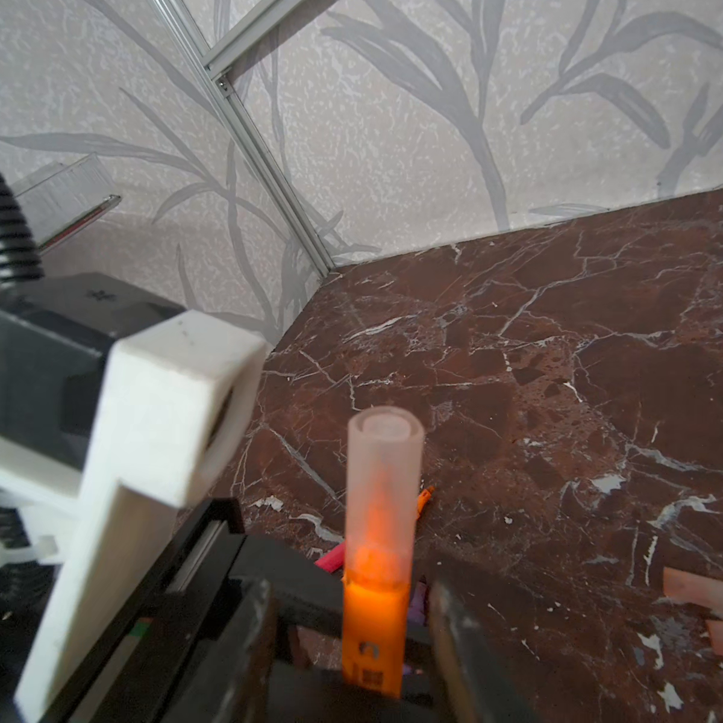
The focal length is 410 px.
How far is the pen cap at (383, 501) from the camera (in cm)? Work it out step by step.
Actual span ≈ 3.8 cm
Endpoints: (381, 586), (386, 407)
Apparent span = sqrt((386 - 381)^2 + (586 - 407)^2) = 179 px
Depth = focal length * actual span / apparent span = 410 * 3.8 / 179 = 8.7 cm
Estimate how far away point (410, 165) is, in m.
0.66
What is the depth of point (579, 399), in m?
0.37
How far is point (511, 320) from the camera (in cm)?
48.1
